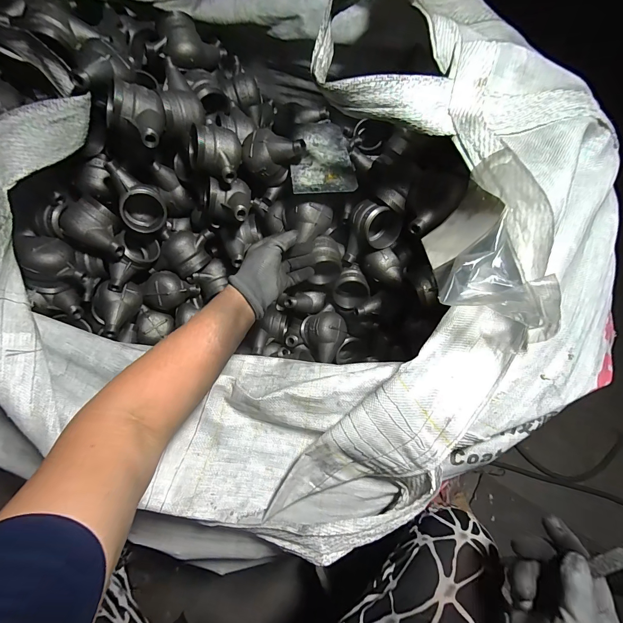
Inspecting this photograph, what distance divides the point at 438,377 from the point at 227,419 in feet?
0.925

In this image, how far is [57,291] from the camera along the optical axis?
2.032 feet

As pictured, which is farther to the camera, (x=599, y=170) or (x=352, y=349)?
(x=352, y=349)

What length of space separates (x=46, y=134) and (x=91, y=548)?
56.5 cm

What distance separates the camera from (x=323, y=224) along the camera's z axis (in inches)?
24.41

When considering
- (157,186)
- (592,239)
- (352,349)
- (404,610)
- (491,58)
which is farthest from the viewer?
(352,349)

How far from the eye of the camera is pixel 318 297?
0.731 m

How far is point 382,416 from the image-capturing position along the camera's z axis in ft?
1.183

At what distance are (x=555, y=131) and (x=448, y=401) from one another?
0.345 metres

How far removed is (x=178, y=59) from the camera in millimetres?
628

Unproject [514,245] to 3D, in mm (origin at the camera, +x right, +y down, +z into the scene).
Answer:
(218, -72, 345)

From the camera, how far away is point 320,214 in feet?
1.991

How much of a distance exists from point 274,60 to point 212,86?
291mm

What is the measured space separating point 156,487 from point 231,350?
0.200 metres

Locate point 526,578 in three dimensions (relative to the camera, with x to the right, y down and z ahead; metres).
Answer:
(0.195, 0.242, 0.290)

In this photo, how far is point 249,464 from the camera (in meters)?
0.443

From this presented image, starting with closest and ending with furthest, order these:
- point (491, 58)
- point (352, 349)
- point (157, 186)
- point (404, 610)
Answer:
point (404, 610)
point (491, 58)
point (157, 186)
point (352, 349)

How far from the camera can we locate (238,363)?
0.482 meters

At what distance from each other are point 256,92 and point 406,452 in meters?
0.810

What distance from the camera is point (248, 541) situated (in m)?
0.499

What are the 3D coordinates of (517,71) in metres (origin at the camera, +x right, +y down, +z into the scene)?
(0.289, -0.337, 0.449)

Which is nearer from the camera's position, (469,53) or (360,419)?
(360,419)

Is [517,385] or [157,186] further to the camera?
[157,186]
